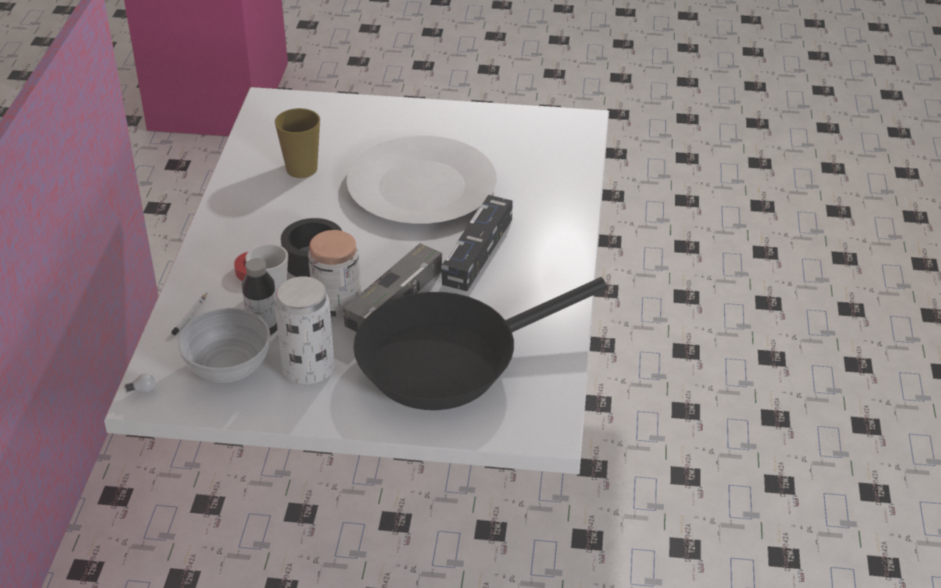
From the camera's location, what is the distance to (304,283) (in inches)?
81.85

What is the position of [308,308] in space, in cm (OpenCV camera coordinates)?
(-23.0, 2.0, 204.1)

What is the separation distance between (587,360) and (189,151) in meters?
1.793

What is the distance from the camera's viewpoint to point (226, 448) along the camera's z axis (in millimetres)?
2869

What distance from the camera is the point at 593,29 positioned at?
4.135 meters

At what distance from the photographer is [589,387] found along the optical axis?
3003mm

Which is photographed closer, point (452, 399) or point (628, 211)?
point (452, 399)

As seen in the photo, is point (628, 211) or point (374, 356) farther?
point (628, 211)

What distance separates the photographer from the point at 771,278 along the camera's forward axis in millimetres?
3277

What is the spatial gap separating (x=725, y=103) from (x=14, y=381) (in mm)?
2135

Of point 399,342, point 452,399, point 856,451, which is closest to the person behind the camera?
point 452,399

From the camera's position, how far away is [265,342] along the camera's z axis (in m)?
2.158

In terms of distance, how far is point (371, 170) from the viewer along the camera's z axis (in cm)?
253.8

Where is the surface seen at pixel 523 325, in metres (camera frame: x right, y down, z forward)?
(0.080, 0.047, 2.181)

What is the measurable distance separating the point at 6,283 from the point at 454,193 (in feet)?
2.502

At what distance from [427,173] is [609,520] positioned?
2.460ft

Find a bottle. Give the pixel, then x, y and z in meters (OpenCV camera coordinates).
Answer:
(260, 292), at (-0.316, -0.002, 2.163)

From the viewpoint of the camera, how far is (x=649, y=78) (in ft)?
12.899
